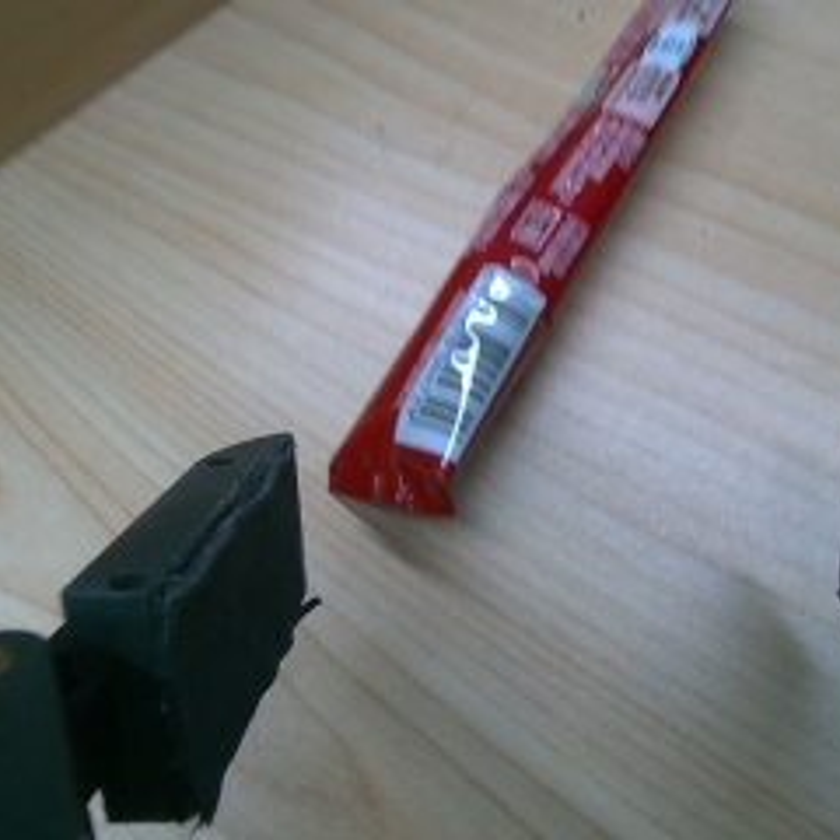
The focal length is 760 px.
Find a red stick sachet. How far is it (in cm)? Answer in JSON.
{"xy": [477, 341], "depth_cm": 12.0}
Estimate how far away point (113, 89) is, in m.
0.171
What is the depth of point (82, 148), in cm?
16.2
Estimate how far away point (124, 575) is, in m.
0.062
